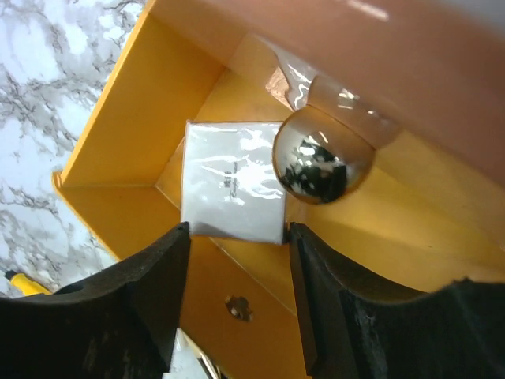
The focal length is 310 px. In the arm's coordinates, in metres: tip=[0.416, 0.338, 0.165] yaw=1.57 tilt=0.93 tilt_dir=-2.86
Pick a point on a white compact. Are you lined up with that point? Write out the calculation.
White compact: pixel (233, 195)
Going straight down, the gripper lands at: (242, 232)
Gap right in the picture ≈ -0.001 m
Gap up in the picture ≈ 0.017 m
Picture right, in the arm's axes = (cos(yaw), sin(yaw)) = (cos(1.57), sin(1.57)) = (0.001, 1.000)
Picture up, in the arm's axes = (-sin(yaw), cos(yaw)) = (-1.000, 0.001)
Move = gap right · picture right + gap up · picture up = -0.001 · (0.001, 1.000) + 0.017 · (-1.000, 0.001) = (-0.017, -0.001) m
Target = tip + move = (0.416, 0.338) + (-0.017, -0.001) = (0.399, 0.337) m
Length of the move = √((-0.017)² + (-0.001)²) = 0.017 m
Lined up (within 0.02 m)? 0.017 < 0.02, so yes
